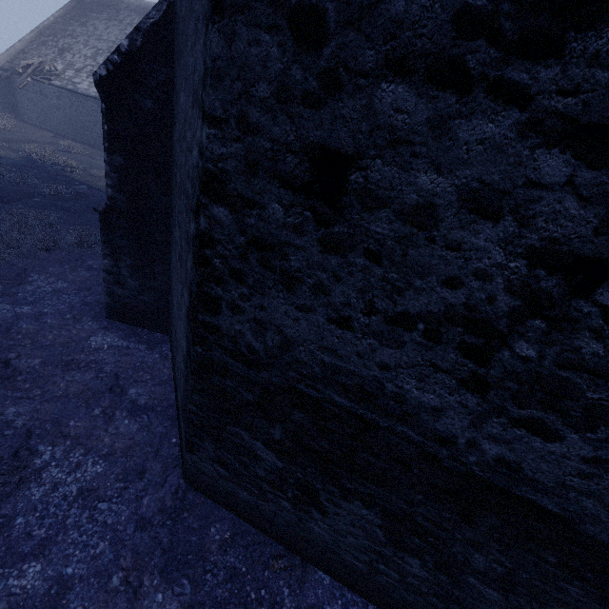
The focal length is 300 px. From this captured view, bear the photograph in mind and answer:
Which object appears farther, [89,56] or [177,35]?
[89,56]

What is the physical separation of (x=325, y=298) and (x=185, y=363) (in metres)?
2.14

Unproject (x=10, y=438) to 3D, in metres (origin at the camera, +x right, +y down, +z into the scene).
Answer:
(-3.68, 1.67, 3.81)

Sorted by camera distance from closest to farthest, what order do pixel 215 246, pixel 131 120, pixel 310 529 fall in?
pixel 215 246, pixel 310 529, pixel 131 120

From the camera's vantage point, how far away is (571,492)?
1.83 meters

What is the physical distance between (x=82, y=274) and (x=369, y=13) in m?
8.07

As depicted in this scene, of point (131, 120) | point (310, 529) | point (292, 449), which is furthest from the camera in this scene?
point (131, 120)

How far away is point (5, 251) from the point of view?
22.4ft

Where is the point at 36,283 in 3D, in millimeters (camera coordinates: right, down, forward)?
(-5749, -460, 6535)

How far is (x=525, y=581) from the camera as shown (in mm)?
2264

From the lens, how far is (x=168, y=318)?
5875 mm

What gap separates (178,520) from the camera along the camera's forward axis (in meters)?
3.49

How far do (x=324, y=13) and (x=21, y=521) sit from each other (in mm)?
5035

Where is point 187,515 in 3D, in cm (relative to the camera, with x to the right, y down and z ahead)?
(-136, 246, 355)

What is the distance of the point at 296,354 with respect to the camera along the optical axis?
2.30 metres

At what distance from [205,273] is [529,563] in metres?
3.18

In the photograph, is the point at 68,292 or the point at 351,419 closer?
the point at 351,419

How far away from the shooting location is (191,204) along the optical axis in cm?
264

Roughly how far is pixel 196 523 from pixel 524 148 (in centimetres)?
445

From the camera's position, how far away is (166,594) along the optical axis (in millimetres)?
2953

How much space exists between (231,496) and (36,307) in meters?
5.41

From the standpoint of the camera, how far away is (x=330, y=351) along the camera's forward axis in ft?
7.07
